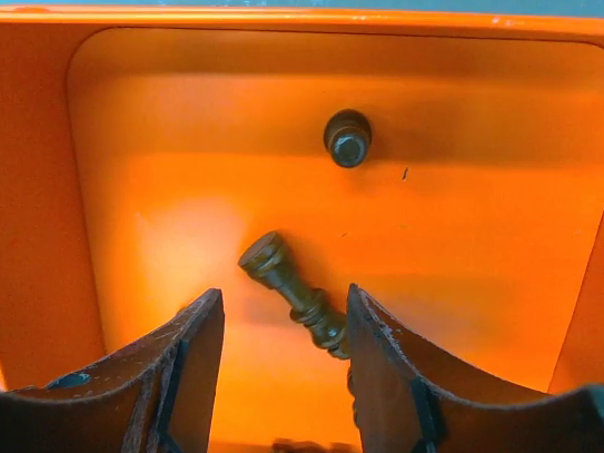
1. How do the point at (48, 33) and the point at (560, 101) compare, which is closer to the camera?
the point at (48, 33)
2. Depth check: is the point at (310, 264) in front of the orange tray at (7, 171) from the camera's point of view?
no
3. Give me the direct distance from the point at (439, 133) to the orange tray at (7, 171). [millimetres] Don't use digits.
one hundred thirty-two millimetres
4. Compute the depth of the point at (300, 72) in camera coordinates. [millimetres] Don't use digits.
one hundred forty millimetres
5. The point at (439, 133) further away than the point at (271, 336)?
no
6. Work out how far the point at (1, 315) is from the camera's viewpoint. [millimetres] Don't use digits.
one hundred twenty-six millimetres
7. What's the as-the-crow-flies distance from the point at (300, 72) to the point at (560, 101) in millimetres? Don't use digits.
eighty-one millimetres
